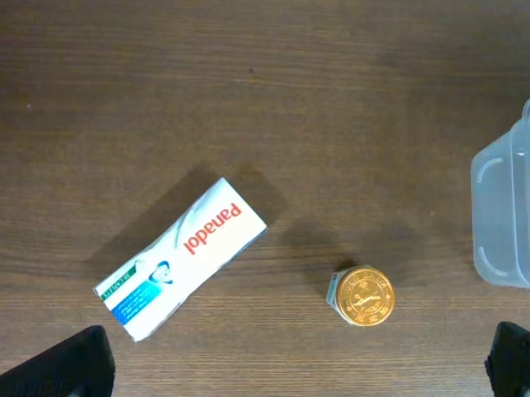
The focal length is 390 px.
From the image, estimate how long the white Panadol box really is. A rough figure will do. Answer in a sentence. Answer: It measures roughly 12 cm.
How wide is the white Panadol box where the fingers would close on it? A rough figure will do. Tell me briefly. Answer: Probably around 4 cm.
i need the depth for the small jar
A rough figure will do. Tell me briefly. Answer: Roughly 26 cm.
How much distance separates the camera from the white Panadol box? A rough figure will do. Tell me briefly. Answer: Close to 27 cm.
